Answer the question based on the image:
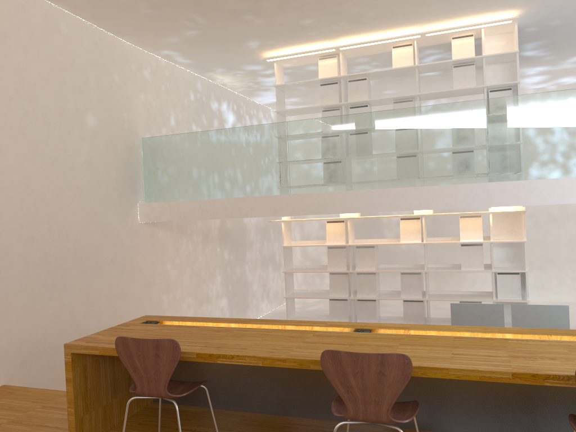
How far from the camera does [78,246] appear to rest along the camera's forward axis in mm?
4865

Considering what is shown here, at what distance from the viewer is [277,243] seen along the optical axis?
32.2 feet

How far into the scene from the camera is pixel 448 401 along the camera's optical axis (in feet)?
9.22

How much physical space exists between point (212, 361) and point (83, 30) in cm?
402

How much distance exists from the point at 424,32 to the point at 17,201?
4518 mm

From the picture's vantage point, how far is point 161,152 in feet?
18.9

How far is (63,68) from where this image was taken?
4.78 m

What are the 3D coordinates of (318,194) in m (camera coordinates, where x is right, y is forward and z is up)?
(0.31, 5.01, 0.21)

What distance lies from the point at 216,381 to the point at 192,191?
2762mm

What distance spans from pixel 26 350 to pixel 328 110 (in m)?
4.26

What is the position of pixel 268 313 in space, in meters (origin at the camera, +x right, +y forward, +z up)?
(-0.36, 9.23, -1.79)

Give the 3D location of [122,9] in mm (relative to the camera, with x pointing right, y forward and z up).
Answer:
(-1631, 4911, 2030)

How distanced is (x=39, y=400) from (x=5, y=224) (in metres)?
1.46

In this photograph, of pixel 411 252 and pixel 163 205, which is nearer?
pixel 163 205

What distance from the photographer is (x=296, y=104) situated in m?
9.55

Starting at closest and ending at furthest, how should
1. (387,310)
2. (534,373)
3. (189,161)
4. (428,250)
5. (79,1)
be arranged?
(534,373)
(79,1)
(189,161)
(387,310)
(428,250)

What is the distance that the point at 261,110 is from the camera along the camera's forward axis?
9320 mm

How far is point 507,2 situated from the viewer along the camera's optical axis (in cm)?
507

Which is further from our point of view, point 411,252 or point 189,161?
point 411,252

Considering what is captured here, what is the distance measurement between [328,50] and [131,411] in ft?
15.1

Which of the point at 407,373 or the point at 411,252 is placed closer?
the point at 407,373

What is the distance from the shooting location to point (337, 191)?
506 centimetres

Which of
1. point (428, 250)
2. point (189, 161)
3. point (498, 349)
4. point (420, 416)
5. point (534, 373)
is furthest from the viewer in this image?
point (428, 250)
